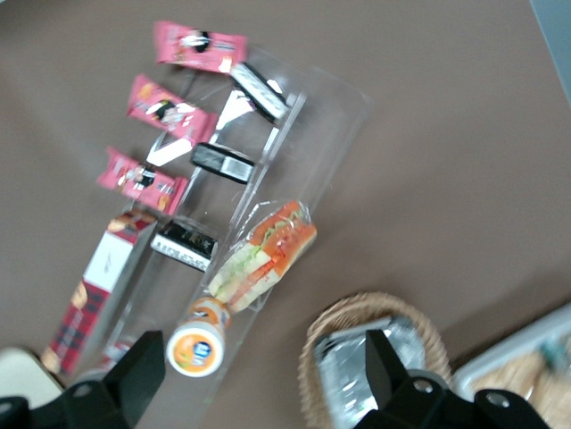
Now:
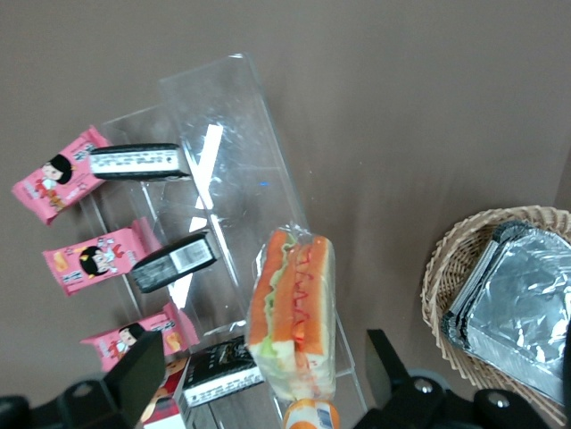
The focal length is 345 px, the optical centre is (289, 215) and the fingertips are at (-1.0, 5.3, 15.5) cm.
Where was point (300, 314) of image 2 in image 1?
[280, 251]
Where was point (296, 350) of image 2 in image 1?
[266, 264]
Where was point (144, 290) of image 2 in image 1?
[192, 161]
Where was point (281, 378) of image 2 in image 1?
[235, 273]
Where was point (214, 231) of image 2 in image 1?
[260, 169]
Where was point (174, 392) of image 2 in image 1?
[141, 231]
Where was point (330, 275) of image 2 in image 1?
[304, 249]
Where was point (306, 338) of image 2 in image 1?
[277, 263]
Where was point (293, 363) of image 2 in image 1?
[254, 270]
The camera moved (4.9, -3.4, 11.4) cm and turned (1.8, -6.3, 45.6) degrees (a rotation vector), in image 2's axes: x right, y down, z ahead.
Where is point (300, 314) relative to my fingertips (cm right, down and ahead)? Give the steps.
Match in image 1: (280, 251)
Lens distortion: small
Without the rotation = (280, 251) rotated by (-1.8, 6.3, -45.6) degrees = (347, 242)
Parallax in y = 242 - 314 = -72 px
Pixels from centre = 242 - 215 = 27 px
Depth = (focal length · move down - pixels from centre · move ahead) / parallax = (345 · (-3.4) - 27 · 11.4) / (-72) = (-1173 - 307.8) / (-72) = -1480.8 / (-72) = 20.6 cm
Right of the camera = (x - centre x) · depth / focal length = (300 - 289) · 20.6 / 345 = 0.7 cm
Down from the camera = (y - centre y) · depth / focal length = (314 - 215) · 20.6 / 345 = 5.9 cm
From the fingertips = (right, down, depth) - fingertips = (0.7, 5.9, 20.6) - (-1.0, 5.3, 15.5) = (1.7, 0.6, 5.1) cm
Would closing now pinch that exact spot? no
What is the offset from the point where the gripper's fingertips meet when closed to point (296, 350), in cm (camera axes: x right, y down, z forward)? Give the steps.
Match in image 1: (266, 264)
Lens distortion: small
Without the rotation = (266, 264) rotated by (-1.8, 6.3, -45.6) degrees = (347, 262)
Parallax in y = 262 - 350 = -88 px
Pixels from centre = 262 - 215 = 47 px
Depth = (focal length · move down - pixels from centre · move ahead) / parallax = (345 · (-3.4) - 47 · 11.4) / (-88) = (-1173 - 535.8) / (-88) = -1708.8 / (-88) = 19.4 cm
Right of the camera = (x - centre x) · depth / focal length = (296 - 289) · 19.4 / 345 = 0.4 cm
Down from the camera = (y - centre y) · depth / focal length = (350 - 215) · 19.4 / 345 = 7.6 cm
From the fingertips = (right, down, depth) - fingertips = (0.4, 7.6, 19.4) - (-1.0, 5.3, 15.5) = (1.4, 2.3, 3.9) cm
Would closing now pinch that exact spot? no
